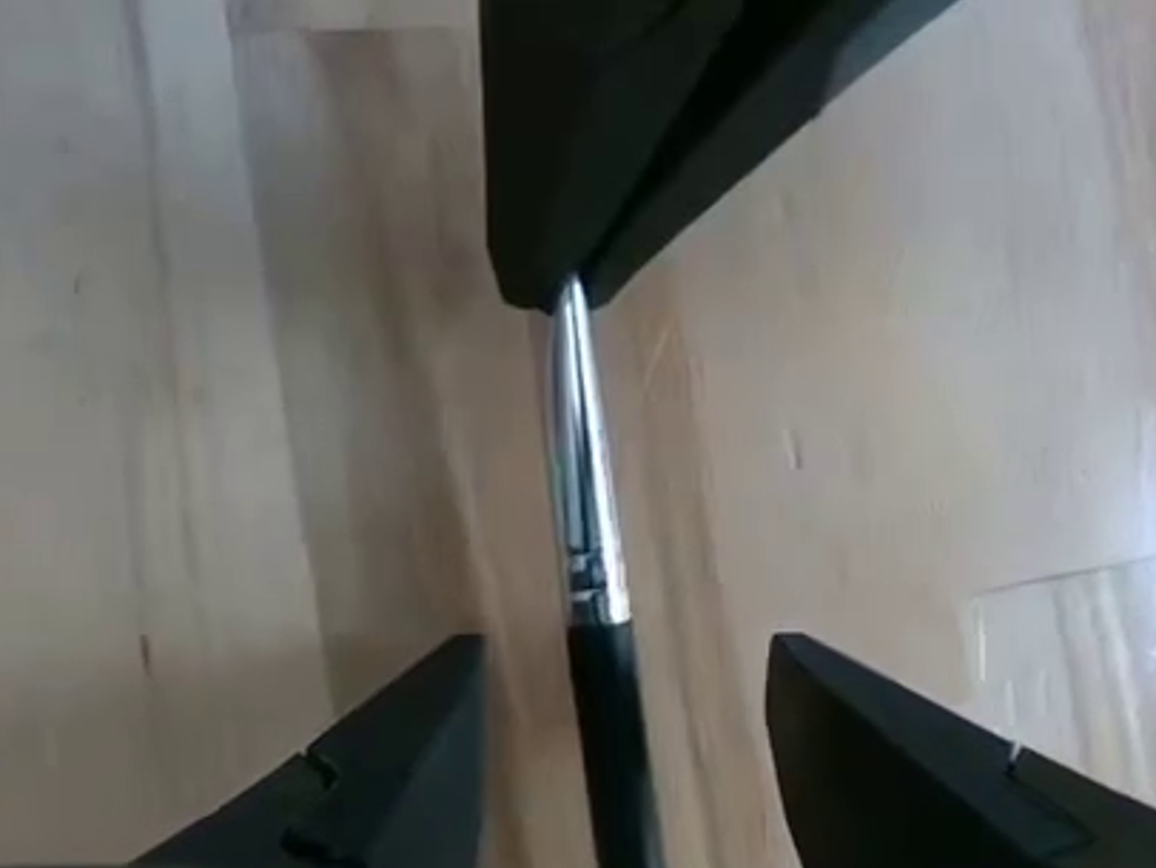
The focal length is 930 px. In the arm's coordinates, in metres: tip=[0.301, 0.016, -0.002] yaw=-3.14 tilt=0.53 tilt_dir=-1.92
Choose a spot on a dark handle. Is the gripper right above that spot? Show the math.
Dark handle: pixel (607, 823)
Going straight down, the gripper lands at: (644, 664)
Error right in the picture: about -0.004 m
Error up in the picture: about -0.019 m
Picture right, in the arm's axes = (cos(yaw), sin(yaw)) = (cos(-3.14), sin(-3.14)) = (-1.000, -0.002)
Picture up, in the arm's axes = (-sin(yaw), cos(yaw)) = (0.002, -1.000)
Move = error right * picture right + error up * picture up = -0.004 * (-1.000, -0.002) + (-0.019) * (0.002, -1.000) = (0.004, 0.019) m
New position = tip + move = (0.301, 0.016) + (0.004, 0.019) = (0.305, 0.035) m
Distance to move = sqrt(0.004^2 + 0.019^2) = 0.019 m
Lined up (within 0.02 m)? 0.019 < 0.02, so yes
